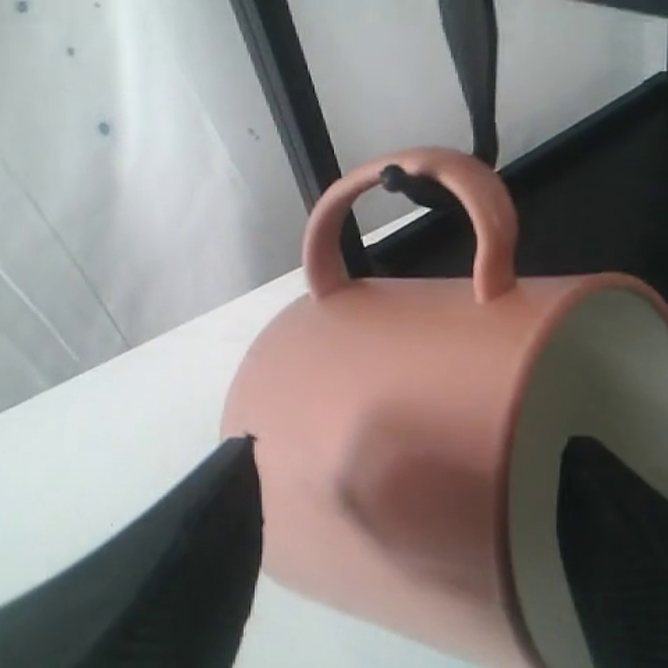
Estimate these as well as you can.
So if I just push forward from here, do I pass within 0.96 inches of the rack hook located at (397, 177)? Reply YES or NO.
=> NO
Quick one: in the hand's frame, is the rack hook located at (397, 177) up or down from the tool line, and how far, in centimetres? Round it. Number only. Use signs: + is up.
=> 5
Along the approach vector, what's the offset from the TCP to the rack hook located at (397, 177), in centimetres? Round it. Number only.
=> 3
